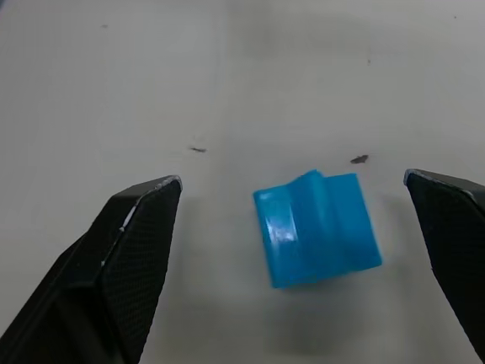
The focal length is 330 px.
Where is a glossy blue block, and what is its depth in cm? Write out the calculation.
Location: (317, 227)
Opposite edges: (263, 240), (367, 212)
Size in pixels = sqrt((367 - 263)^2 + (240 - 212)^2) = 108 px
Real size: about 3.1 cm
Distance from the camera = focal length * real size / size in pixels = 330 * 3.1 / 108 = 9.5 cm
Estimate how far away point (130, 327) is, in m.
0.066
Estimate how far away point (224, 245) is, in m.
0.106
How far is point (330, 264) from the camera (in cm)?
8.7
